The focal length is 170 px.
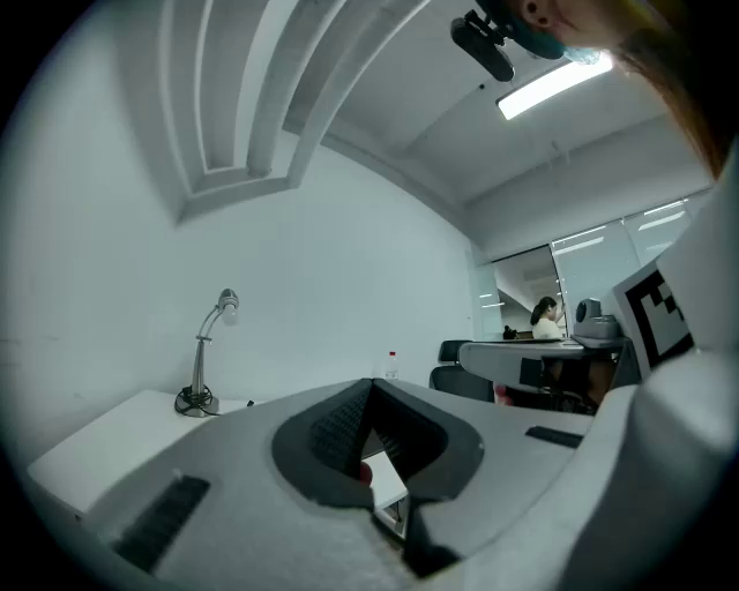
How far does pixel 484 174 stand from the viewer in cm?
197.7

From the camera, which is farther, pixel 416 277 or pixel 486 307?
pixel 486 307

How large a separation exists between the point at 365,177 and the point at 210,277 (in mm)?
1058

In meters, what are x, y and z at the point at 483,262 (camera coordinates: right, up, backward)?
(1.526, 0.432, -2.103)

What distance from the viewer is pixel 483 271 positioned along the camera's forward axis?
2029mm

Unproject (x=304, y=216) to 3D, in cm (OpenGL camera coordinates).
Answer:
(-31.5, 37.3, -76.1)

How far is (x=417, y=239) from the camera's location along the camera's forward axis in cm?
125.7

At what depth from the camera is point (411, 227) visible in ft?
4.060

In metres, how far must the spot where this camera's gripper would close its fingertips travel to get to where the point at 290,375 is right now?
0.676

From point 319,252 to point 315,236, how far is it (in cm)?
8.3

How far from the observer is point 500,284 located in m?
2.919

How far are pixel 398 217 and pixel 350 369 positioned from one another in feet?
3.369

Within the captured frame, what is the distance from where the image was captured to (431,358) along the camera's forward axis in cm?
116.1

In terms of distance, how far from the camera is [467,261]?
176.2cm

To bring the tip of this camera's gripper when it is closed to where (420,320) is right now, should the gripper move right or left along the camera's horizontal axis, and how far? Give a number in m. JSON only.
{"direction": "right", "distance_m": 0.332}

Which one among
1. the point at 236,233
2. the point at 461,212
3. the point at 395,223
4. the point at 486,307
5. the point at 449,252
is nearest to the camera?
the point at 236,233

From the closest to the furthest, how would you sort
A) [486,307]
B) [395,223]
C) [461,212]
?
[395,223], [486,307], [461,212]

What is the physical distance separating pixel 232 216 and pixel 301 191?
14.11 inches

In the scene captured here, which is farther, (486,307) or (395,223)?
(486,307)

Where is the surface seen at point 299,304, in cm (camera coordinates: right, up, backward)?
(-29.7, -4.1, -70.1)

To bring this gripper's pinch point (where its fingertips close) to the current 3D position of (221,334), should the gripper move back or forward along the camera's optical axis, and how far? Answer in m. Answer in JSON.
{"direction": "forward", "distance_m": 0.399}

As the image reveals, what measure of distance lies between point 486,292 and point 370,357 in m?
1.875

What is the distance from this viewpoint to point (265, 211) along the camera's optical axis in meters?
0.655

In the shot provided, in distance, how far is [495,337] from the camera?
2002mm

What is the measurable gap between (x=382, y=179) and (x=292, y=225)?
0.808 metres

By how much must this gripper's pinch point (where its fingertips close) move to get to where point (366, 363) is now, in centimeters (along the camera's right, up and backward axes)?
(-2.7, -29.5, -73.9)

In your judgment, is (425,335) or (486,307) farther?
(486,307)
